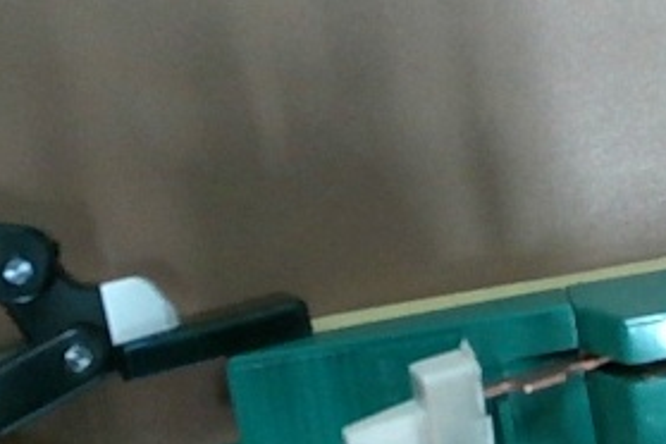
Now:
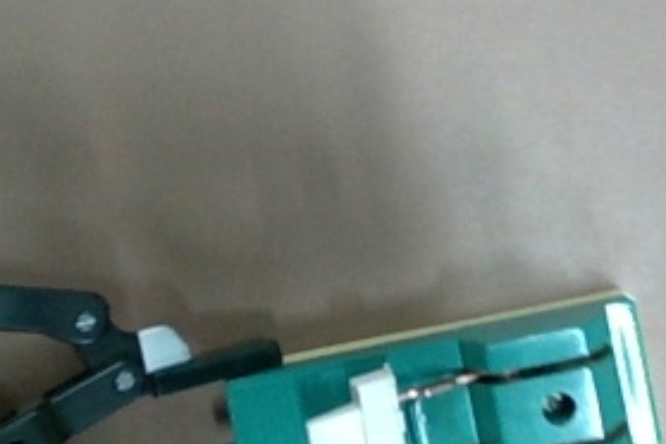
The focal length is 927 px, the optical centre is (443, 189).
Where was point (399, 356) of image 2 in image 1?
[484, 329]
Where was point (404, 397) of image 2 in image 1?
[492, 393]
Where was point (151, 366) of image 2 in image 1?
[120, 335]
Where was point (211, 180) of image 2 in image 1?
[214, 70]
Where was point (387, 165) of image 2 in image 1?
[465, 51]
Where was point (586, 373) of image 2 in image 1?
out of view
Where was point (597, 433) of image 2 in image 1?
out of view
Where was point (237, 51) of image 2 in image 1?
out of view
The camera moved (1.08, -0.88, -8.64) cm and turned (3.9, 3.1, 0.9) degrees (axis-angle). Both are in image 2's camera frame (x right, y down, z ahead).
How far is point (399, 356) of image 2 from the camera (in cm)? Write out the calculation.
Same point in image 1: (484, 329)
Lens distortion: small
With the camera's turn undone = (484, 329) rotated by (-3.9, -3.1, -0.9) degrees = (437, 394)
Disparity in x = 437 − 399 = 38 px
Pixels from centre = 437 − 443 = -6 px
Depth = (focal length × move right − pixels from centre × move ahead) ÷ disparity = (927 × 1.08 − (-6) × (-8.64)) ÷ 38 = (1001.16 − 51.84) ÷ 38 = 949.32 ÷ 38 = 25.0 cm
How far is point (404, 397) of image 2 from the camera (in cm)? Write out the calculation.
Same point in image 1: (492, 393)
Lens distortion: small
With the camera's turn undone = (492, 393) rotated by (-3.9, -3.1, -0.9) degrees = (446, 459)
Disparity in y = 459 − 397 = 62 px
Pixels from centre = 459 − 189 = 270 px
Depth = (focal length × move down − pixels from centre × move ahead) ÷ disparity = (927 × (-0.88) − 270 × (-8.64)) ÷ 62 = (-815.76 − (-2332.8)) ÷ 62 = 1517.04 ÷ 62 = 24.5 cm
